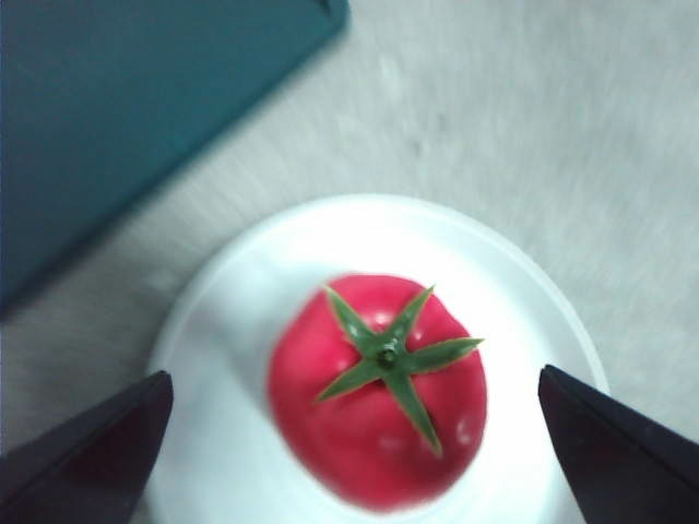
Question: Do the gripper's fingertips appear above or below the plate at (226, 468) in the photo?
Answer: above

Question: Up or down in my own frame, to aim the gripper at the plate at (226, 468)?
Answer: down

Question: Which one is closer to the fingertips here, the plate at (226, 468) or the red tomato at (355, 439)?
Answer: the red tomato

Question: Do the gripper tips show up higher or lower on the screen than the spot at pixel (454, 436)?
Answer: higher

